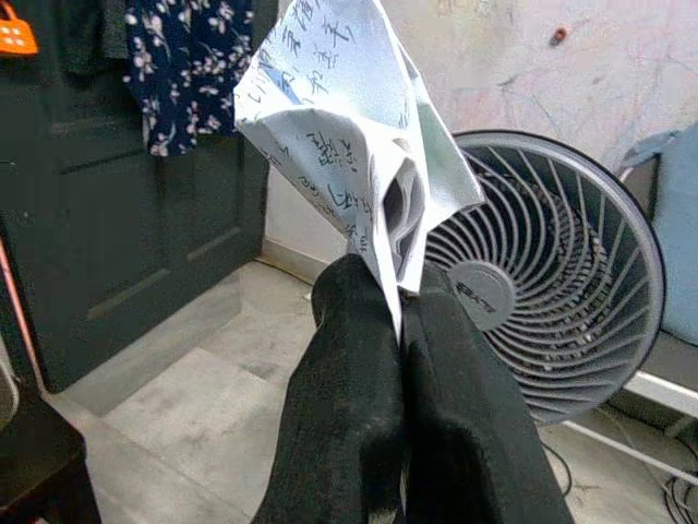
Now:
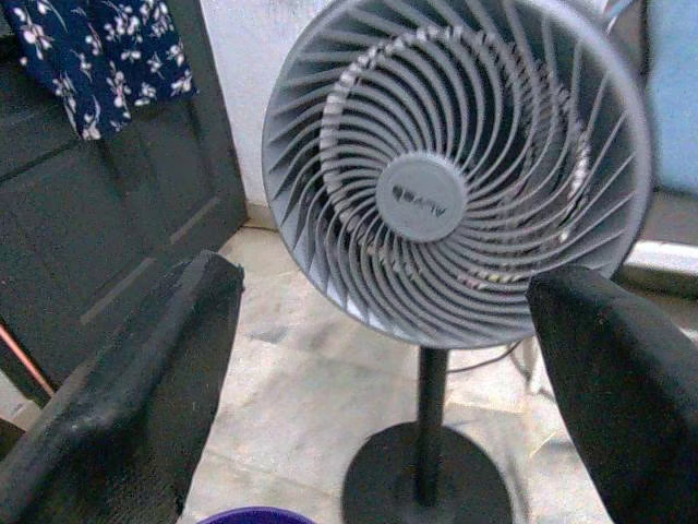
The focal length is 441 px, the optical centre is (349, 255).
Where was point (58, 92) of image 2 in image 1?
[145, 109]
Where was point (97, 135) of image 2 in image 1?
[164, 153]
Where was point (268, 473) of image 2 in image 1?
[232, 506]
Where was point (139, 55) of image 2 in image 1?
[216, 92]
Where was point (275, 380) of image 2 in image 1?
[256, 415]
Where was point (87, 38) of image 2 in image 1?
[183, 72]
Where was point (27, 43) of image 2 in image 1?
[135, 66]
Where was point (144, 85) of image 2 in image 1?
[211, 117]
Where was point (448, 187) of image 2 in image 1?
[502, 293]
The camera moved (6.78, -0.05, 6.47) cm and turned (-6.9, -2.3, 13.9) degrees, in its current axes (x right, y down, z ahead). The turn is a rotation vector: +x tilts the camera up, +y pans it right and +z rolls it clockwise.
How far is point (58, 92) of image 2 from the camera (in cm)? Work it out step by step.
Same point in image 1: (145, 109)
Lens distortion: small
Corrected for the turn = (145, 109) rotated by (6.9, 2.3, -13.9) degrees = (122, 105)
Shift in x = 122 - 58 = 64 px
Pixels from centre = 122 - 349 = -227 px
Depth = (focal length * move right - pixels from centre * move ahead) / shift = (441 * 6.78 - (-227) * 6.47) / 64 = (2989.98 - (-1468.69)) / 64 = 4458.67 / 64 = 69.7 cm
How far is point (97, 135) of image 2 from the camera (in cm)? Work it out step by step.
Same point in image 1: (164, 153)
Lens distortion: small
Corrected for the turn = (164, 153) rotated by (6.9, 2.3, -13.9) degrees = (154, 145)
Shift in x = 154 - 97 = 57 px
Pixels from centre = 154 - 349 = -195 px
Depth = (focal length * move right - pixels from centre * move ahead) / shift = (441 * 6.78 - (-195) * 6.47) / 57 = (2989.98 - (-1261.65)) / 57 = 4251.63 / 57 = 74.6 cm
